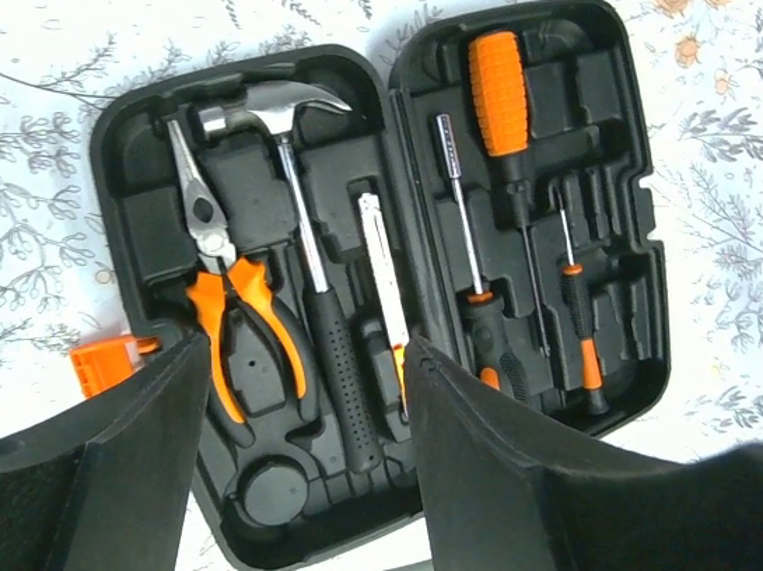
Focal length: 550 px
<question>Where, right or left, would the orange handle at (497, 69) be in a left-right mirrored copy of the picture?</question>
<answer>left</answer>
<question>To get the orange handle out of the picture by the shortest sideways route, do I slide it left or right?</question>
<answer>right</answer>
